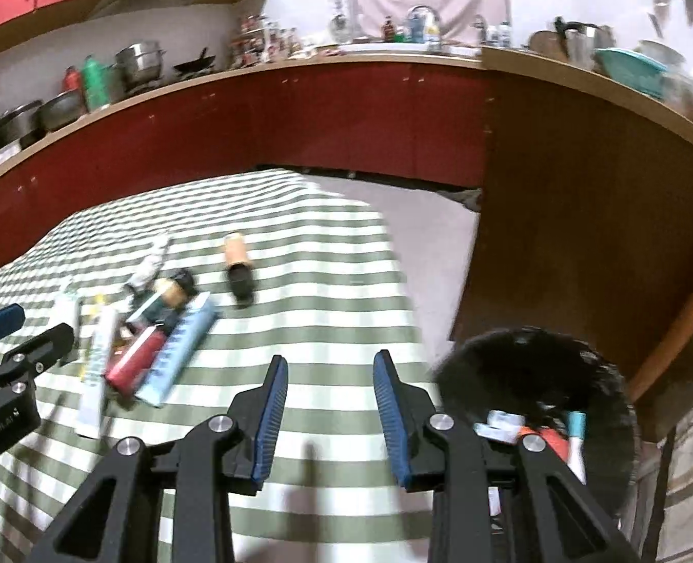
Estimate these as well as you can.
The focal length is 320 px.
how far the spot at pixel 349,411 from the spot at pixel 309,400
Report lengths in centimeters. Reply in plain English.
The straight-line distance between the spot at pixel 349,411 and the spot at pixel 309,400 is 2.2 centimeters.
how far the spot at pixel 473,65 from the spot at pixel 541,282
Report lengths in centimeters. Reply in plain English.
The straight-line distance between the spot at pixel 473,65 and the spot at pixel 541,282 is 120.3 centimeters.
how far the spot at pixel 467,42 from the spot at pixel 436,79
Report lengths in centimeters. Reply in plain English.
The straight-line distance between the spot at pixel 467,42 and the spot at pixel 436,79 is 65.2 centimeters.
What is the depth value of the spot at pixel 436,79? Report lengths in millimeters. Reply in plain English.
The distance between the lens and the spot at pixel 436,79 is 1273 millimeters.
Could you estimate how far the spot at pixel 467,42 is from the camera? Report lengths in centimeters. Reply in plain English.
In this image, the depth of the spot at pixel 467,42 is roughly 146.7 centimeters.
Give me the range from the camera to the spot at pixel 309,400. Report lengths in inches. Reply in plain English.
Looking through the camera, the spot at pixel 309,400 is about 6.3 inches away.
